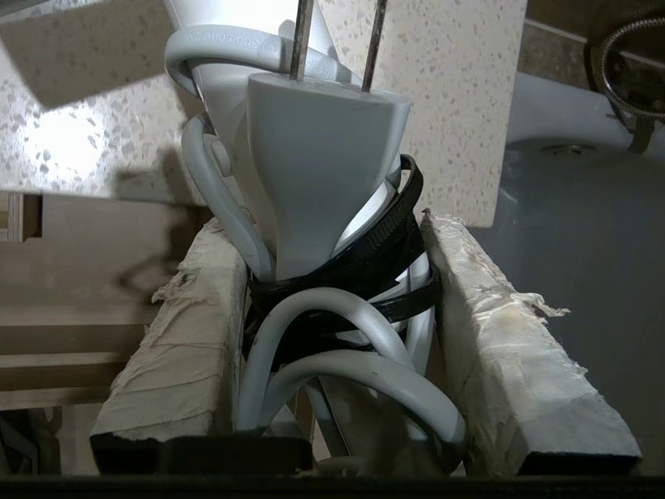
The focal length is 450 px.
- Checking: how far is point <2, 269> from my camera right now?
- 61.3cm
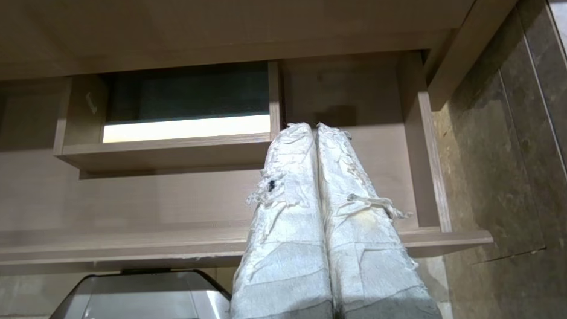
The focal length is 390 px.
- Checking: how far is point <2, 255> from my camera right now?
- 54.2cm
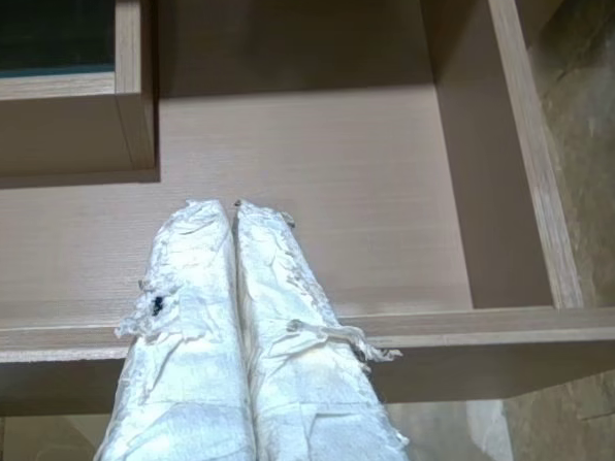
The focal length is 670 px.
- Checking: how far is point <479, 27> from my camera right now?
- 49.7cm
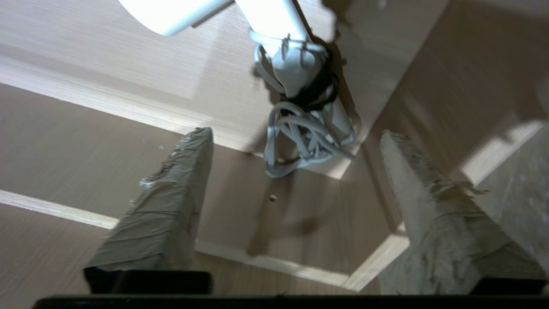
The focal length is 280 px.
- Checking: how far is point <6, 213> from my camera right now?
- 22.9cm
